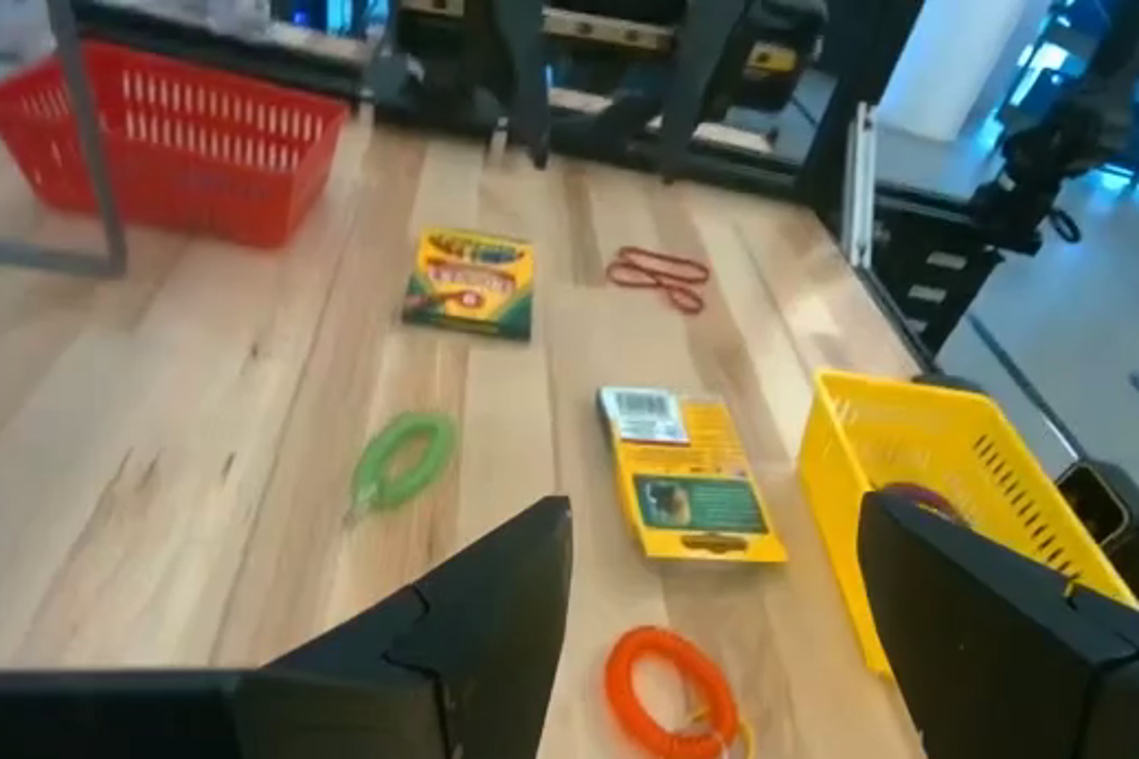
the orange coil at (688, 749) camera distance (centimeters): 24.8
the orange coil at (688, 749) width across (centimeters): 5.4
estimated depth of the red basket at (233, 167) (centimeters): 37.3
